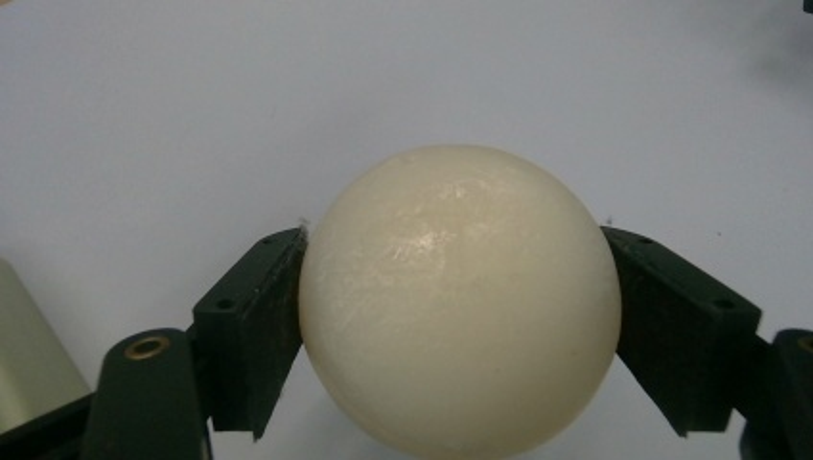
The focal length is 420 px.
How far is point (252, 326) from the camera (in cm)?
6.8
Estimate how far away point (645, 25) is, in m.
0.242
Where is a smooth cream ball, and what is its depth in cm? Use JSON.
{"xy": [461, 296], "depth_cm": 7.2}
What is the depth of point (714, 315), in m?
0.065
